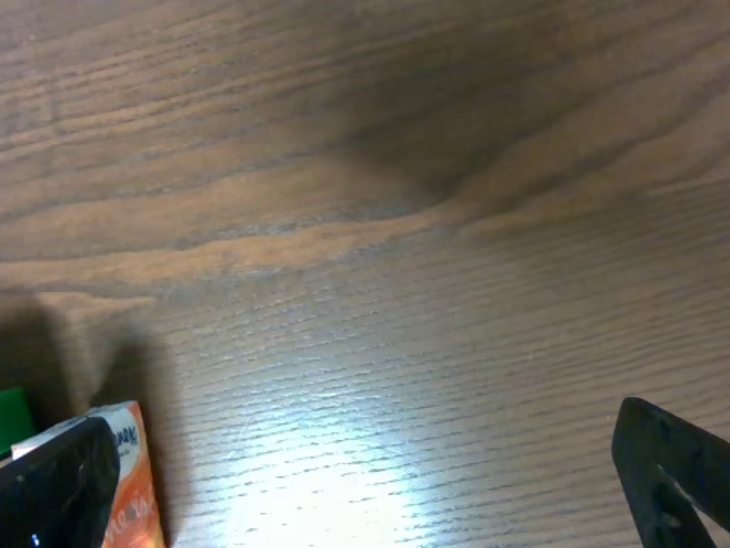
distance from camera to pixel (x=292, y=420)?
Pixel (x=292, y=420) has a depth from the camera of 22 cm.
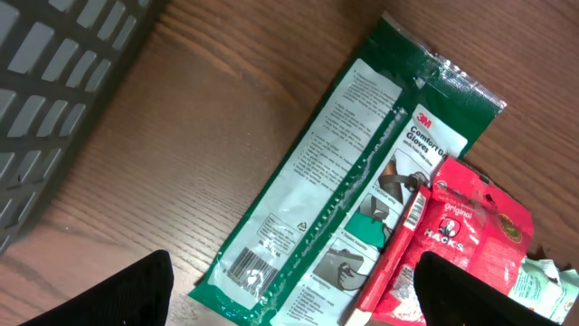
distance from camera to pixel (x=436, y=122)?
Pixel (x=436, y=122) has a depth from the camera of 26 cm.
